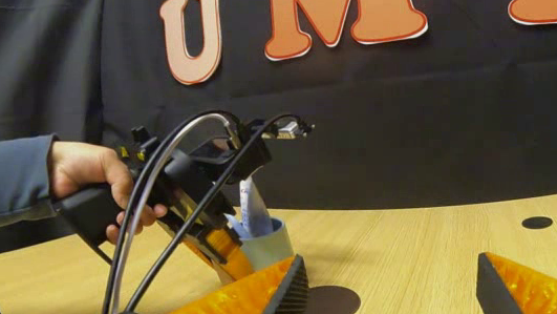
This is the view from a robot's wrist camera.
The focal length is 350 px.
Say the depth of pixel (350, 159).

700 mm

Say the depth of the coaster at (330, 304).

369 mm

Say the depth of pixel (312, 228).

679 mm

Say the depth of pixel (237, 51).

781 mm

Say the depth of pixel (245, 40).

756 mm

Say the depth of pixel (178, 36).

903 mm

